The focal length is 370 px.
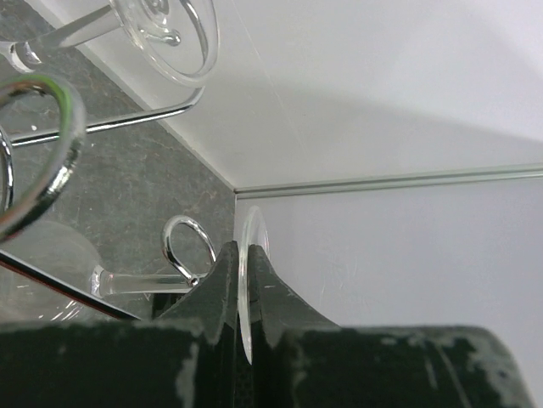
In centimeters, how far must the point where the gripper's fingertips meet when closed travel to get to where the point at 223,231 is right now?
81.8

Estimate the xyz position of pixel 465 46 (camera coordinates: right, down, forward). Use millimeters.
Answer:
(284, -232, 552)

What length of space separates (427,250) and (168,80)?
69.8 cm

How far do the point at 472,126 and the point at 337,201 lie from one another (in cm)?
37.6

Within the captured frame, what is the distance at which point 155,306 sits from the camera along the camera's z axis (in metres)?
0.65

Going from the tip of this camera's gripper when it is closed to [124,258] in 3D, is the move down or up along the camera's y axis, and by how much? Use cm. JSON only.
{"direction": "down", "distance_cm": 7.0}

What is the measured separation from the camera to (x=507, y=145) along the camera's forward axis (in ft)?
2.64

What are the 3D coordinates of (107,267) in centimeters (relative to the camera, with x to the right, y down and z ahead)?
(-25.3, 9.7, 54.8)

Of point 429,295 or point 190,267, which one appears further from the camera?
point 429,295

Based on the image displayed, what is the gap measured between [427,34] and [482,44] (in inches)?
3.41

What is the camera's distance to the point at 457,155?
33.42 inches

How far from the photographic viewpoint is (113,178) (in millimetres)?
573

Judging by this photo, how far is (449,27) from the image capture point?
0.52 metres

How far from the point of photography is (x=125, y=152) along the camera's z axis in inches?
23.79

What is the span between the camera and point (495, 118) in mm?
715

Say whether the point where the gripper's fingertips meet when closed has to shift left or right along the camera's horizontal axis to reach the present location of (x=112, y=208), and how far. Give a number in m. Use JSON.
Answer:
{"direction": "left", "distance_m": 0.242}

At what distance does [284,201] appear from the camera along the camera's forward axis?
105.8 cm

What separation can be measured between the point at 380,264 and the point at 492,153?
354mm

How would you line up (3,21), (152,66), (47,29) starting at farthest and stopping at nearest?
(152,66), (47,29), (3,21)

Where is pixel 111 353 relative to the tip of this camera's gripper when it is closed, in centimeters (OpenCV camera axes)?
(-0.4, -0.6, -11.8)

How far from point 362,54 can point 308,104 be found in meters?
0.15

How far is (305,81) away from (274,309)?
0.60 meters

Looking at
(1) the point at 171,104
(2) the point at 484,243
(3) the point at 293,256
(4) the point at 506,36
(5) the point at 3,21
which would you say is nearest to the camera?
(5) the point at 3,21

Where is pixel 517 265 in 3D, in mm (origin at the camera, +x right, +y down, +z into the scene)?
(541, 136, 830)

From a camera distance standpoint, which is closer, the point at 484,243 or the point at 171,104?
the point at 171,104

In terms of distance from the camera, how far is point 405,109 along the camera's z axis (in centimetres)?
69.6
